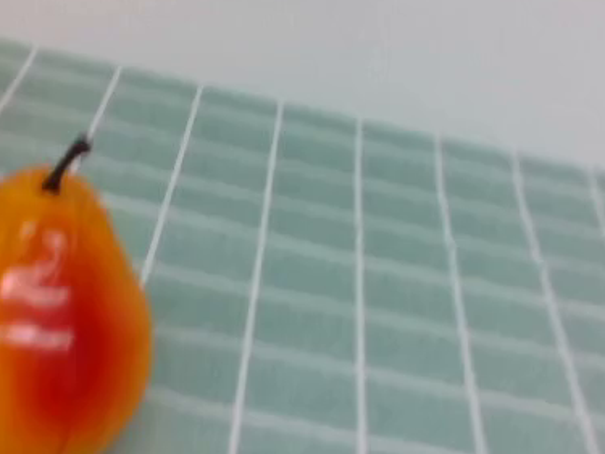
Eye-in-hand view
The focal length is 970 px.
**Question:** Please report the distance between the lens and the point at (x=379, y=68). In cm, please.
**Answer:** It's about 54.2 cm away.

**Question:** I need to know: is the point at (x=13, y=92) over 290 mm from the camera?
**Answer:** Yes

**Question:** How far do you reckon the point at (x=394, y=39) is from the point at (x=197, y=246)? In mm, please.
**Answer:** About 193 mm.

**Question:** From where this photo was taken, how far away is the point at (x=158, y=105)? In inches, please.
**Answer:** Around 19.6 in.

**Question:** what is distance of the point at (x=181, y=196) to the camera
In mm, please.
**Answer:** Looks like 433 mm.

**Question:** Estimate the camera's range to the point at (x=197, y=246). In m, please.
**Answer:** 0.405 m, roughly.

